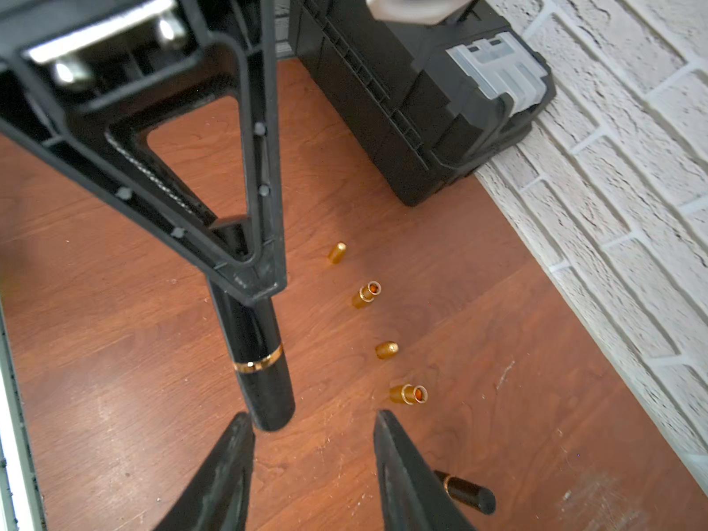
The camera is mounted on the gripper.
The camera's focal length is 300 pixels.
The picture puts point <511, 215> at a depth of 58 cm.
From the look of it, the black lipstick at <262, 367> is 11 cm from the camera.
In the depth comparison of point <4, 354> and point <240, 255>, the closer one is point <240, 255>.
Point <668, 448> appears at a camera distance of 50 cm.
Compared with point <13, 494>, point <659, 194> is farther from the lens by 20 cm.
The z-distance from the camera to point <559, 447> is 44 cm.
